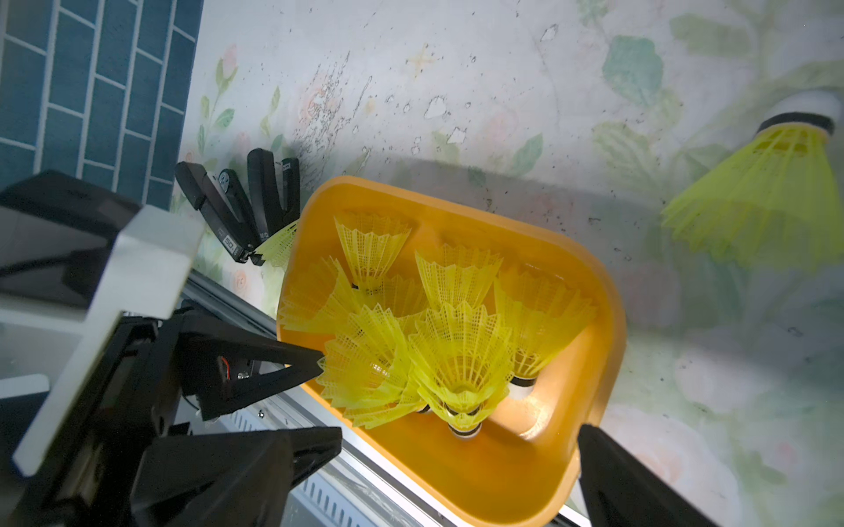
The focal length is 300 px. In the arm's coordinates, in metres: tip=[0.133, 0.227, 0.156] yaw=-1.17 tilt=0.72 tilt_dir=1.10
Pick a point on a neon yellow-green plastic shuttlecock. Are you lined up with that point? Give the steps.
Neon yellow-green plastic shuttlecock: pixel (458, 271)
Where the gripper would land, going straight down: (507, 371)
Error right in the picture: about -0.029 m
Error up in the picture: about 0.057 m
Picture right, in the arm's axes = (cos(yaw), sin(yaw)) = (cos(-1.17), sin(-1.17)) = (0.390, -0.921)
Picture up, in the arm's axes = (-sin(yaw), cos(yaw)) = (0.921, 0.390)
Move = error right * picture right + error up * picture up = -0.029 * (0.390, -0.921) + 0.057 * (0.921, 0.390) = (0.041, 0.049) m
New position = tip + move = (0.133, 0.227) + (0.041, 0.049) = (0.174, 0.276) m
Length of the move = sqrt(0.041^2 + 0.049^2) = 0.064 m
Lined up (within 0.02 m)? 0.064 >= 0.02, so no
